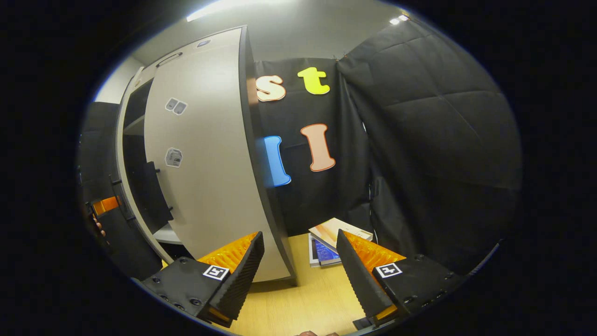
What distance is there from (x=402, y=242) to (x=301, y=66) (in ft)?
4.82

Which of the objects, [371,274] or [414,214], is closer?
[371,274]

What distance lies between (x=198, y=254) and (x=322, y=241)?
0.52 metres

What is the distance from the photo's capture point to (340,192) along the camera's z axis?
95.0 cm

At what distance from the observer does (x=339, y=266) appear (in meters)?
0.51

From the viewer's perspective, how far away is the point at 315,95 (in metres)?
0.83

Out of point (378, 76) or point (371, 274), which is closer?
point (371, 274)

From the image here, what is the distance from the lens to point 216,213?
27.6 cm

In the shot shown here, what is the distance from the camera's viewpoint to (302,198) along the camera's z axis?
0.88m

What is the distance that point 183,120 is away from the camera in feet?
0.73

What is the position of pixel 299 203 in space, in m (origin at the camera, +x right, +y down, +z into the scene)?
(-0.001, 0.218, 0.880)

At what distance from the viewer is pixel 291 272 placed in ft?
1.20

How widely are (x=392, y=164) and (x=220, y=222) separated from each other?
32.22 inches

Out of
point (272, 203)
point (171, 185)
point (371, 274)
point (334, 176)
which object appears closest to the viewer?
point (371, 274)

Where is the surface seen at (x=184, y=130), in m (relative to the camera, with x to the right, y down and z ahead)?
(-0.237, -0.096, 0.229)

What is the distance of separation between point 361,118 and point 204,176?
0.90m

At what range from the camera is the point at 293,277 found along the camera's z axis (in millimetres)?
374
